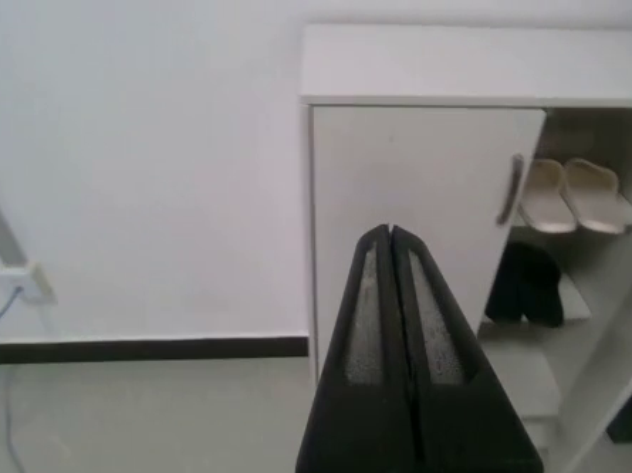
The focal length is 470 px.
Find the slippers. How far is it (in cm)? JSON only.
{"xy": [578, 195], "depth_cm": 66.8}
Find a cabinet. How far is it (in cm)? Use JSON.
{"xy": [411, 156], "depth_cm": 48.0}
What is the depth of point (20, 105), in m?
0.684
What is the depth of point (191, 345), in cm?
103.5
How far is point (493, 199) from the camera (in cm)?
52.4
